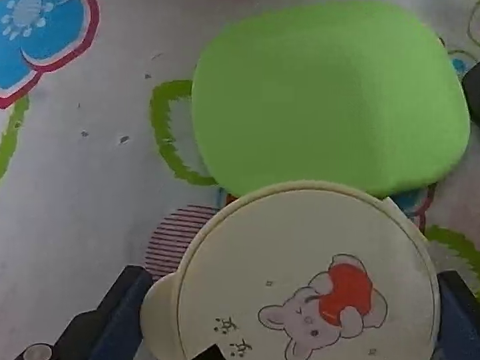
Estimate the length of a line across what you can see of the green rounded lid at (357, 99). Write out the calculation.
Physical span ≈ 9.3 cm
Opposite edges: (190, 99), (465, 99)
Span in the image = 465 − 190 = 275 px
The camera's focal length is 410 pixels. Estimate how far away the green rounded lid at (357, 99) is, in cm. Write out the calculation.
Distance from the camera = focal length × physical span / span in the image = 410 × 9.3 / 275 = 13.9 cm
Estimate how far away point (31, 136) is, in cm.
13.5
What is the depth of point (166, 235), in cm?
12.3
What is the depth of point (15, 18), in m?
0.15
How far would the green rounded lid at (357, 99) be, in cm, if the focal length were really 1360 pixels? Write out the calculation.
Distance from the camera = focal length × physical span / span in the image = 1360 × 9.3 / 275 = 46.0 cm
